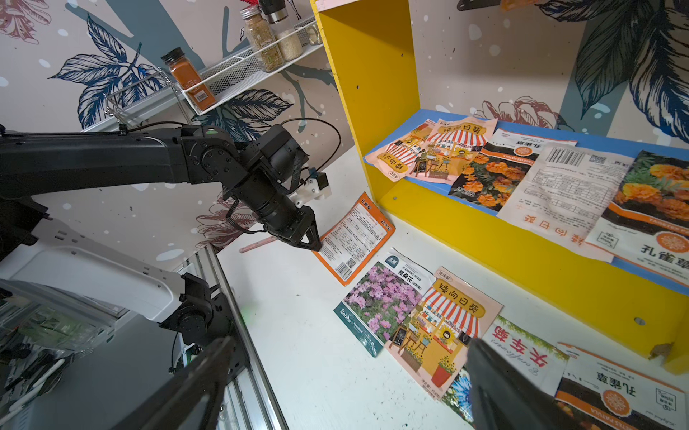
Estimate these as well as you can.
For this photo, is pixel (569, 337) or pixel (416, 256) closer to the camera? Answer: Pixel (569, 337).
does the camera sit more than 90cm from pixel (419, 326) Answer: No.
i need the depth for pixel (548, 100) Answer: About 52.5cm.
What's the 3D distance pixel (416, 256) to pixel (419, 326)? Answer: About 13.1cm.
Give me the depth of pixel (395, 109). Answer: About 53.8cm.
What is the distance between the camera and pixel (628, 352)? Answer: About 30.9cm.
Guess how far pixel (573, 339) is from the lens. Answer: About 33.5cm.
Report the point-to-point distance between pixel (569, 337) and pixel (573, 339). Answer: About 0.4cm.
